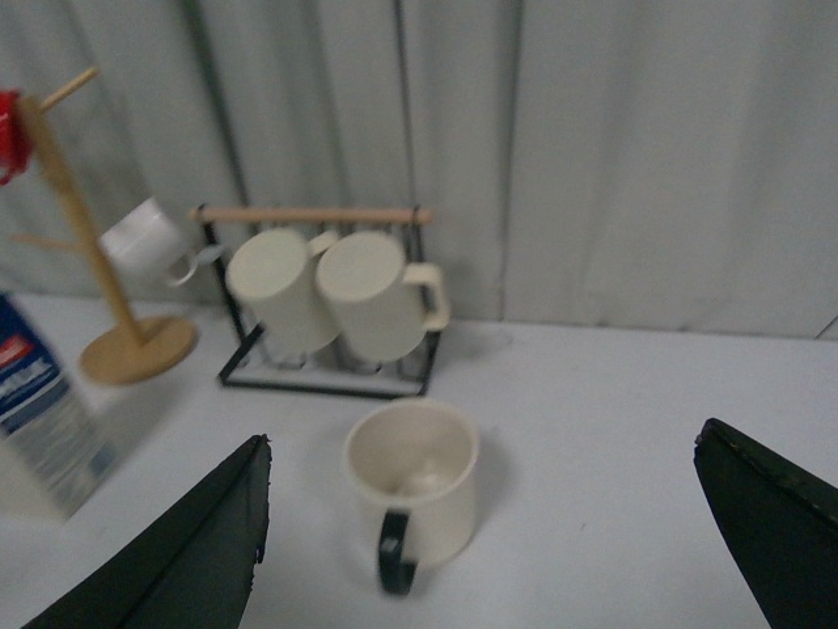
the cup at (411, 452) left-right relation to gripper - Left.
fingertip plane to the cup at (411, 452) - 24.0 cm.
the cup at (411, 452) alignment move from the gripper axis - 1.5 cm to the left / 23.8 cm down.
